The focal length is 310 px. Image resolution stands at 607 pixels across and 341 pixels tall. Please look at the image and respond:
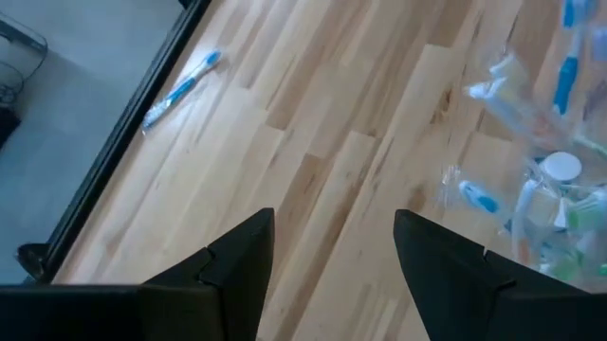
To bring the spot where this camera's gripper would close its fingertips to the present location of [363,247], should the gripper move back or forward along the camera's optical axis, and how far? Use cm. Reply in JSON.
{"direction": "forward", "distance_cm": 24.3}

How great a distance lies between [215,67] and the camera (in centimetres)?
51.6

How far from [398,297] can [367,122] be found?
211 mm

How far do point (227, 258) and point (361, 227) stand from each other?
0.306 m

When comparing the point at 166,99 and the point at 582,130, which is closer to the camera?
the point at 582,130

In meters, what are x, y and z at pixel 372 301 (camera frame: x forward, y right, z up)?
(0.333, 0.073, -0.140)

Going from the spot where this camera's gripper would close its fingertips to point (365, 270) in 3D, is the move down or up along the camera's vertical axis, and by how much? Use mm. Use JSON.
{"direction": "down", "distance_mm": 90}

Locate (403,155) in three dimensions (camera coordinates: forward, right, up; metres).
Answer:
(0.368, 0.118, 0.021)

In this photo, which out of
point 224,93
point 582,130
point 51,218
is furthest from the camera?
point 51,218

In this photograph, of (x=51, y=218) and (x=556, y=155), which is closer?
(x=556, y=155)

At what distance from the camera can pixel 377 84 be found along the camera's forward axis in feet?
1.336

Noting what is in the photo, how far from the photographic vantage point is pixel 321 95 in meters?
0.431

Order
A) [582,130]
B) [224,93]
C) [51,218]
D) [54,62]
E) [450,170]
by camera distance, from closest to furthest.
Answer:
[582,130] → [450,170] → [224,93] → [51,218] → [54,62]

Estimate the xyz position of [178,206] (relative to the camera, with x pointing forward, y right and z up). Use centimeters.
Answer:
(45.8, -18.9, -5.1)

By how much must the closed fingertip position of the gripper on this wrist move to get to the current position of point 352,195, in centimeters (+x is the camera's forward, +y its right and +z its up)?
(26.5, 4.7, -0.8)

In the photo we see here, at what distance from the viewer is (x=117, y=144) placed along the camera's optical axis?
20.58 inches

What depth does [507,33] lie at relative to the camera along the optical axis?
369 mm

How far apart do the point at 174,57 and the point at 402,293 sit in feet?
1.735

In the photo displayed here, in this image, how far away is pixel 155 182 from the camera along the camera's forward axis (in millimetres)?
487

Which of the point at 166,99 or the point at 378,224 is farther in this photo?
the point at 166,99

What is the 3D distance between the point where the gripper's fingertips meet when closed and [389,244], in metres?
0.256

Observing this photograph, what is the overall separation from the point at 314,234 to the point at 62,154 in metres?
2.323

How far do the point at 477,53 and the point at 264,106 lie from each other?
29.0cm

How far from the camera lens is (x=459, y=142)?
351 mm

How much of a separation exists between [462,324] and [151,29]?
256.1cm

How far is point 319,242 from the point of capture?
372 mm

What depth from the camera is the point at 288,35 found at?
483mm
